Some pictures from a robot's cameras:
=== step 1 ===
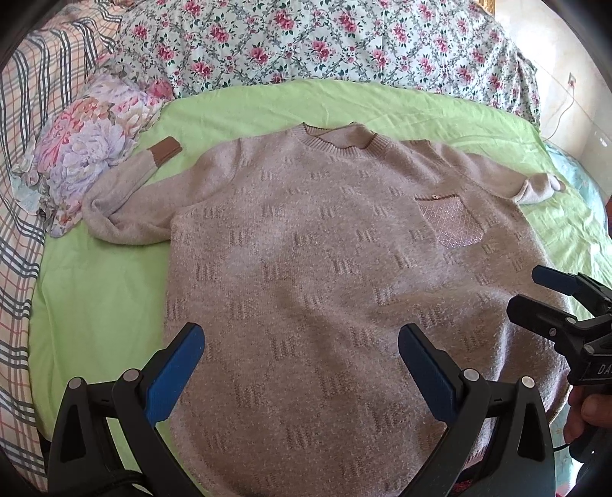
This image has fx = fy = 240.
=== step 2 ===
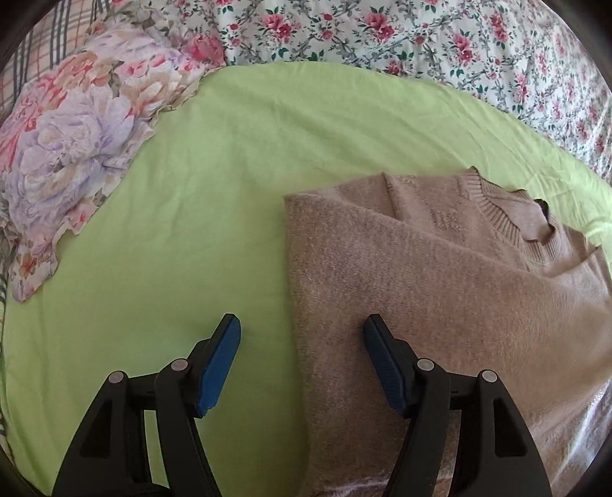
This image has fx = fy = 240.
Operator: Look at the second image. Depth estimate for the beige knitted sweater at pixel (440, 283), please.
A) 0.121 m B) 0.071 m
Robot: A)
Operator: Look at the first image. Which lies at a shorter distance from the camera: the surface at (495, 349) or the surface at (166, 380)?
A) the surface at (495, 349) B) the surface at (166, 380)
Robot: B)
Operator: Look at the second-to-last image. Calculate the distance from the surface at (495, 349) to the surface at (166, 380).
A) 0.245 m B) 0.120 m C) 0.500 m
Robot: A)
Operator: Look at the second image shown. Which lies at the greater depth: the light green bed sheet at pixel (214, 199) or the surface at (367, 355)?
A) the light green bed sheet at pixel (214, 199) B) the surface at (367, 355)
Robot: A)
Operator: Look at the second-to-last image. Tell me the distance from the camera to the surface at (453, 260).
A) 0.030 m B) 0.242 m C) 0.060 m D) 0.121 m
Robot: B)
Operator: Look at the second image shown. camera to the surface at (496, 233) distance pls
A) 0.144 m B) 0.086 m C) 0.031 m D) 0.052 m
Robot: A)
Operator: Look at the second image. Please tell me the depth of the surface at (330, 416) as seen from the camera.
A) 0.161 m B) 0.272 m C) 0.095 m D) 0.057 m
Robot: C)
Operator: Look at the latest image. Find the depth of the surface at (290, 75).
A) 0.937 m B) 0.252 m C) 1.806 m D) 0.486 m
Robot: B)
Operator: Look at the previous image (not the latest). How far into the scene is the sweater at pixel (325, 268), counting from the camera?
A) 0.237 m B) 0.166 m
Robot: A)
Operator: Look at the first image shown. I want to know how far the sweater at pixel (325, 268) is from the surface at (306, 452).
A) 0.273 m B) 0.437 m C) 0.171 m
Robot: C)
